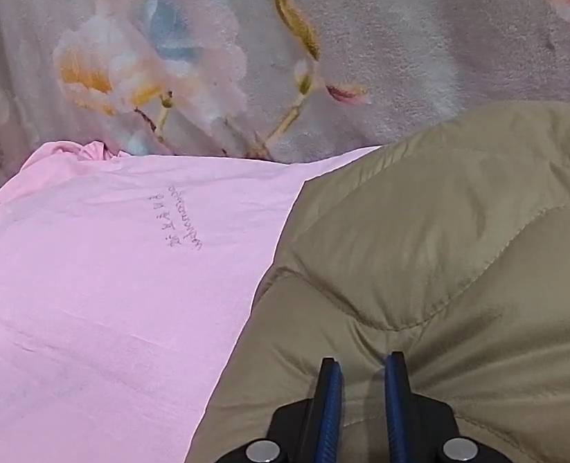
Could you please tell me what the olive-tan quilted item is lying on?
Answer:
It is lying on the pink fabric.
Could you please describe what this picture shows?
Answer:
A gripper with dark, blue-edged fingers is in front of an olive-tan quilted item lying on pink fabric, with a grey floral-patterned fabric behind.
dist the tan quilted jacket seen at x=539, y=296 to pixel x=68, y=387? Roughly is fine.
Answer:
Pixel x=68, y=387 lies at a distance from the tan quilted jacket seen at x=539, y=296 of about 25 cm.
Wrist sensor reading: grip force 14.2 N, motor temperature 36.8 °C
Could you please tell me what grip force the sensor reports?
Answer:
14.2 N
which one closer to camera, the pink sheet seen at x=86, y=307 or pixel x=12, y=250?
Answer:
Of the pink sheet seen at x=86, y=307 and pixel x=12, y=250, nearest the camera position is the pink sheet seen at x=86, y=307.
